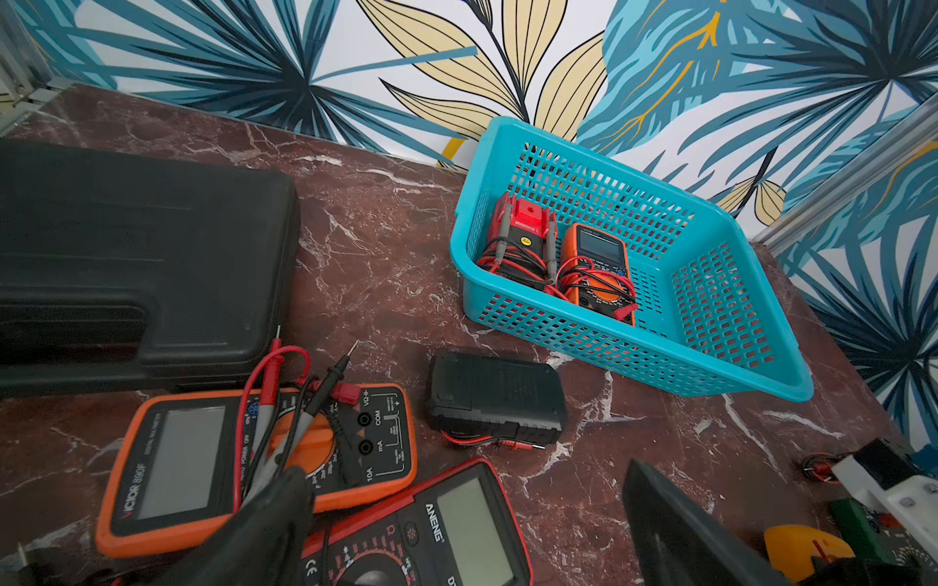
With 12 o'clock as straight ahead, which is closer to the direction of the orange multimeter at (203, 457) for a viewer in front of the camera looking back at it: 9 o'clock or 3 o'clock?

3 o'clock.

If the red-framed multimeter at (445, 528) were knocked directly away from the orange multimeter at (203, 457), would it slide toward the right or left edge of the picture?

Right.

